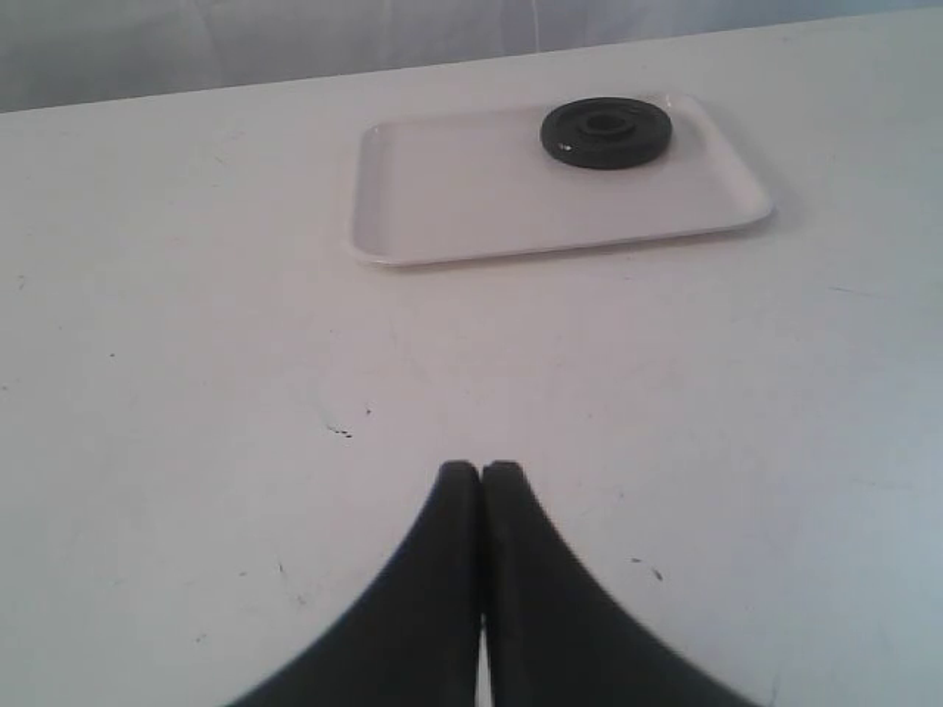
Prompt: Please check if the fingers are aligned to the white tray at (453,187) within 0.85 cm.
Response: no

Prompt: Tell me how much farther the gripper must advance to line up with the white tray at (453,187). (Unit: cm) A rough figure will do. Leave out the unit.
Response: 39

